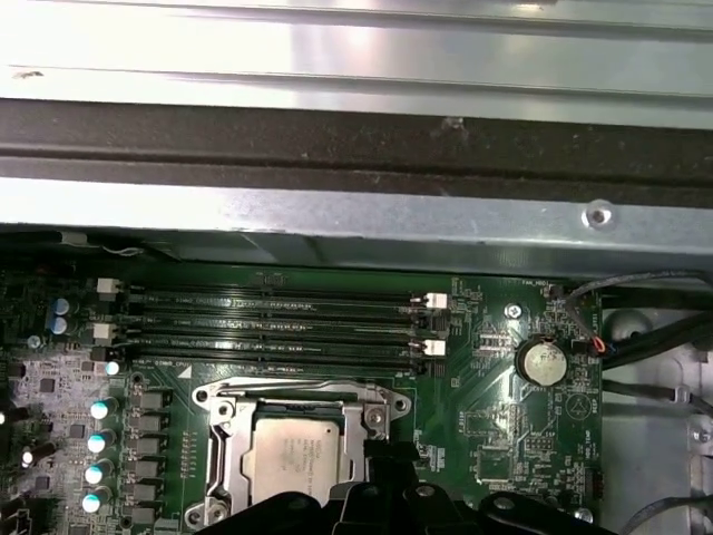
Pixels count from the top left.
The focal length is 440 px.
The side of the image the coin battery must move toward to reach the thin locking lever is the left.
The horizontal direction the coin battery must move in the image to reach the cpu cover at pixel 226,429 is left.
